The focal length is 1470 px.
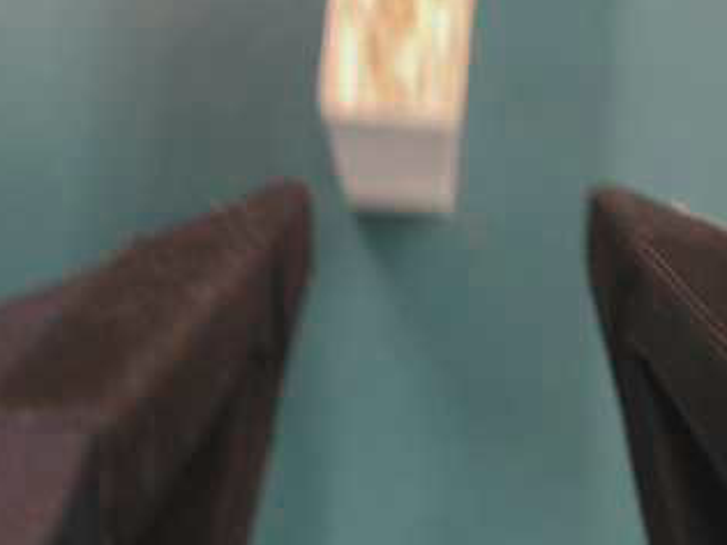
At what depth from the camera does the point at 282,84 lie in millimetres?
215

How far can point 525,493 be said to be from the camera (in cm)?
20.6

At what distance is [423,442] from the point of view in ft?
0.681

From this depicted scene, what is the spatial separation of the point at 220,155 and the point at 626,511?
3.01 inches

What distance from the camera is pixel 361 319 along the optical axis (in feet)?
0.688

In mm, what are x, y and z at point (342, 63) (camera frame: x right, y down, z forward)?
(-2, -24, 165)

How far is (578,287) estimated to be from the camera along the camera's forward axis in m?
0.210

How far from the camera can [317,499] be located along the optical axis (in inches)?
8.14

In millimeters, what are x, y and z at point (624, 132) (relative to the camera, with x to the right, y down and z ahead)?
(38, -20, 213)

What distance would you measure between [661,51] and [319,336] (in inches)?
2.56

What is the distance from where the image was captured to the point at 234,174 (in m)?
0.213

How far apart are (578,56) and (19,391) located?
5.64 inches

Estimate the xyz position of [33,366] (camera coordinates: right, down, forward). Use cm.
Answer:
(-2.0, 0.6, 9.1)

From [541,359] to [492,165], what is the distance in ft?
0.094

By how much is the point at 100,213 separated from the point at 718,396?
133 millimetres

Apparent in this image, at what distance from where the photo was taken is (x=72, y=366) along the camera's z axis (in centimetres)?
9.2

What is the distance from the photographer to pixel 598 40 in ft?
0.705

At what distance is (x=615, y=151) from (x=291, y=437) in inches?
2.43
